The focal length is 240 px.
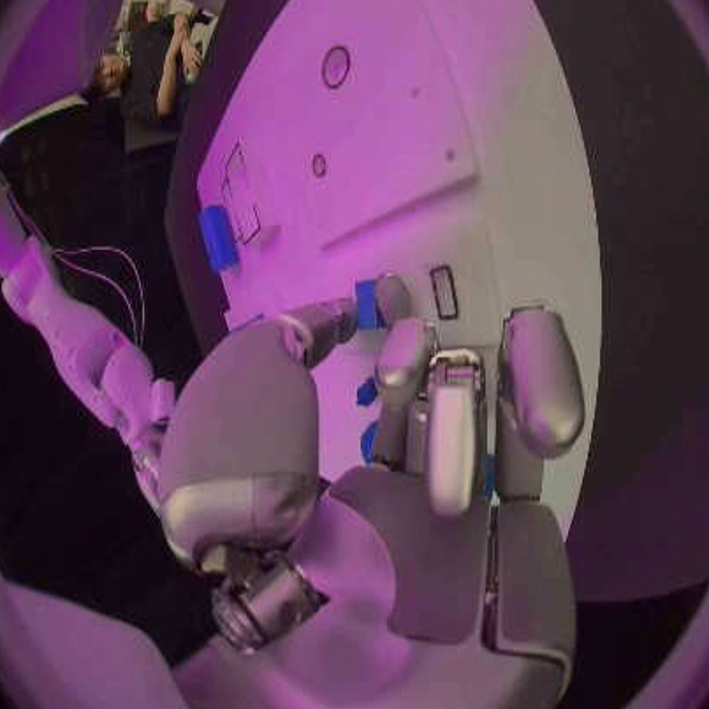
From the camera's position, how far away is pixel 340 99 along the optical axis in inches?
4.33

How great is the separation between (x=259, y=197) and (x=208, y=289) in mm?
289

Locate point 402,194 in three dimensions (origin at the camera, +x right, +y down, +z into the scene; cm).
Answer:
(2.5, -6.7, 11.3)

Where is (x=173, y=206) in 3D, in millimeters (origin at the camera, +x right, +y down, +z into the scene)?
(-410, -256, 407)

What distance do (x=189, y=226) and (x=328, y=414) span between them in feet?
1.274

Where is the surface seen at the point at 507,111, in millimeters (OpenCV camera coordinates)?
(67, -84, 70)

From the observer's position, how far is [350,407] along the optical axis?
22.2cm

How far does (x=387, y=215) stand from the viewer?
0.124m

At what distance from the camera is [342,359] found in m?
0.203

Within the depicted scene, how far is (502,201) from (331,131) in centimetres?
10.4

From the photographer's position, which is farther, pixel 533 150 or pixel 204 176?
pixel 204 176

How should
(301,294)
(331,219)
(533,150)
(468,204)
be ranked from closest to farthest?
(533,150) < (468,204) < (331,219) < (301,294)

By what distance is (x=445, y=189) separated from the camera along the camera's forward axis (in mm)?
100

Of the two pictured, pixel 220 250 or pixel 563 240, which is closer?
pixel 563 240

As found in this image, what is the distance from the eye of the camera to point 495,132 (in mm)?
77

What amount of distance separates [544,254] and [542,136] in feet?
0.141

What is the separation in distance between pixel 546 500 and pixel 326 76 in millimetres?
268

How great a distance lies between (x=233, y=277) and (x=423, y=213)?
268 mm

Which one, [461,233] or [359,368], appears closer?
[461,233]

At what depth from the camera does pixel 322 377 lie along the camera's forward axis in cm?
23.5

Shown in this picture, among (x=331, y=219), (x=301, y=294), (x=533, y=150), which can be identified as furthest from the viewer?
(x=301, y=294)

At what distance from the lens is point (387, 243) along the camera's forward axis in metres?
0.133

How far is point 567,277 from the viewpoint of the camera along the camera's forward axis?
3.18 inches
